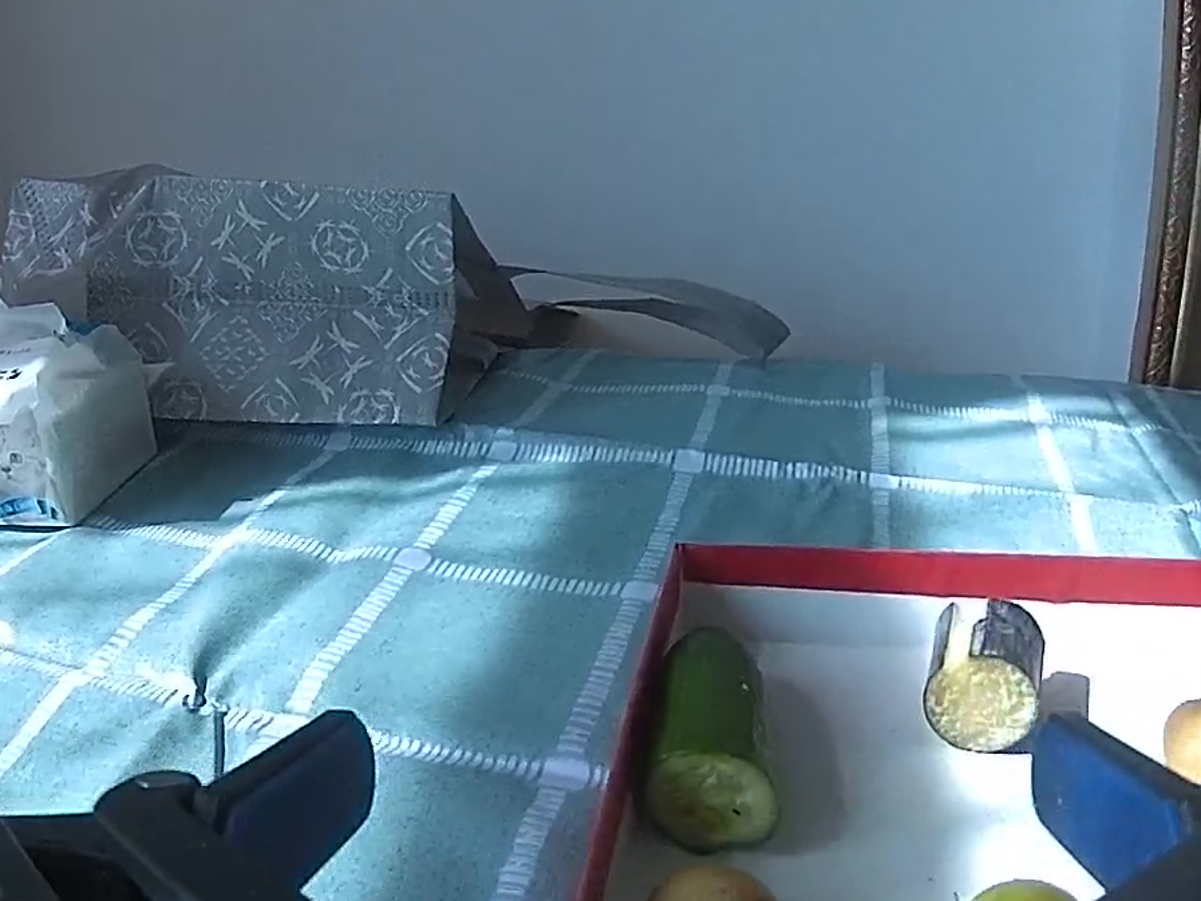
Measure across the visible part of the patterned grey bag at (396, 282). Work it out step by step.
Actual span ≈ 11.3 cm
Opposite edges: (384, 421), (405, 191)
Apparent span = √((405 − 384)² + (421 − 191)²) = 231 px
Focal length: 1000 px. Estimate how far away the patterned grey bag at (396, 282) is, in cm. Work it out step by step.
Distance from the camera = focal length × actual span / apparent span = 1000 × 11.3 / 231 = 48.9 cm
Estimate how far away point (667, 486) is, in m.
0.445
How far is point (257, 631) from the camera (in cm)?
32.9
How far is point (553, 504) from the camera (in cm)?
43.0
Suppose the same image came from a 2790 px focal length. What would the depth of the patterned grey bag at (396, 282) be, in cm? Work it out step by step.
Distance from the camera = focal length × actual span / apparent span = 2790 × 11.3 / 231 = 136.5 cm
